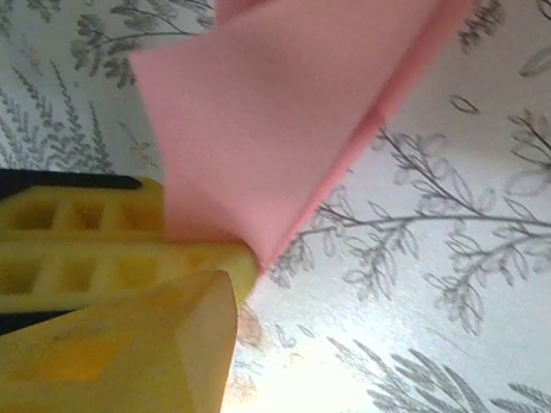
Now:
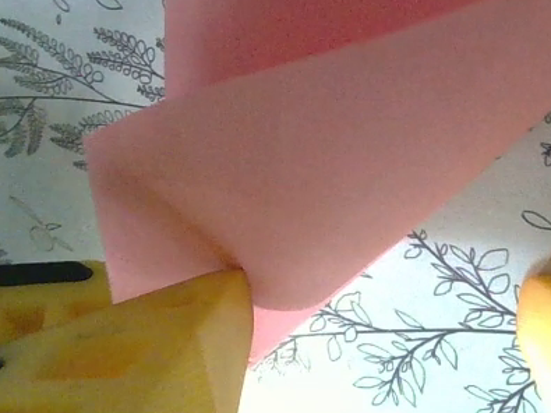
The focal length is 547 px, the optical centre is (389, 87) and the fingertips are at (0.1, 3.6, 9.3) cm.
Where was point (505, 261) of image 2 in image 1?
[443, 146]
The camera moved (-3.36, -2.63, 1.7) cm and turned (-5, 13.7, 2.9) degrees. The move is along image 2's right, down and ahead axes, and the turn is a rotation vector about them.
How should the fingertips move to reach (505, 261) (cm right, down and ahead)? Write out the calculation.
Same point in image 1: (443, 146)
Lens distortion: small
Without the rotation = (443, 146) rotated by (5, -13.7, -2.9) degrees = (313, 99)
Shift in x = 313 - 505 = -192 px
Pixels from centre = 313 - 389 = -76 px
Depth = (focal length × move right - pixels from centre × move ahead) / shift = (547 × (-3.36) - (-76) × 1.7) / (-192) = (-1837.92 - (-129.2)) / (-192) = -1708.72 / (-192) = 8.9 cm
Right of the camera = (x - centre x) × depth / focal length = (505 - 389) × 8.9 / 547 = 1.9 cm
Down from the camera = (y - centre y) × depth / focal length = (261 - 87) × 8.9 / 547 = 2.8 cm
From the fingertips = (right, down, depth) - fingertips = (1.9, 2.8, 8.9) - (0.1, 3.6, 9.3) = (1.8, -0.8, -0.4) cm
Between the fingers? yes
